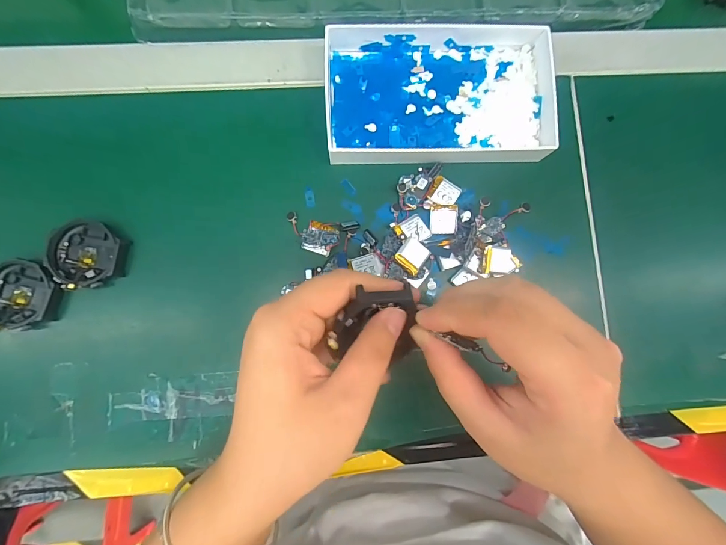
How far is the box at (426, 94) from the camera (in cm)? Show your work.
Opposite edges: (325, 94), (557, 94)
True size ≈ 18.2 cm
Size in the image = 557 - 325 = 232 px
Focal length ≈ 340 px
Depth = focal length * true size / size in the image = 340 * 18.2 / 232 = 26.7 cm
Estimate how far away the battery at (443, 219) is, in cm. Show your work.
Opposite edges: (443, 206), (443, 235)
True size ≈ 2.3 cm
Size in the image = 235 - 206 = 29 px
Depth = focal length * true size / size in the image = 340 * 2.3 / 29 = 27.0 cm
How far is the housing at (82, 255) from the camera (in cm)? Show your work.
Opposite edges: (45, 255), (128, 255)
True size ≈ 6.1 cm
Size in the image = 128 - 45 = 83 px
Depth = focal length * true size / size in the image = 340 * 6.1 / 83 = 25.0 cm
